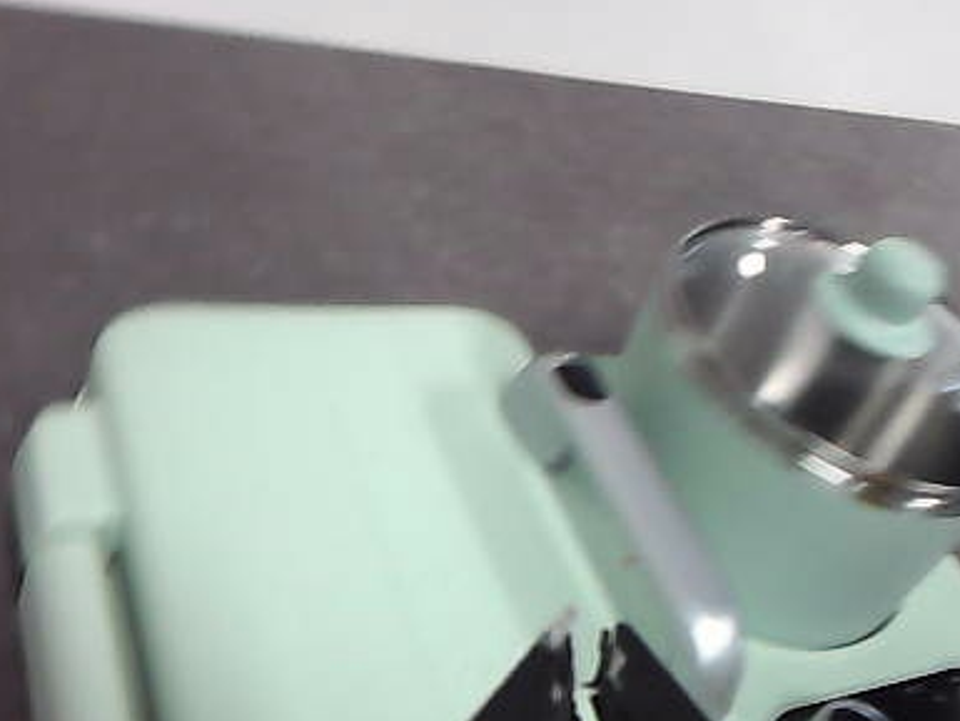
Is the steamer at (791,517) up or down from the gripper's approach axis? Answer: down
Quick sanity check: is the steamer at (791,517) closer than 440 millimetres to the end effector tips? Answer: yes
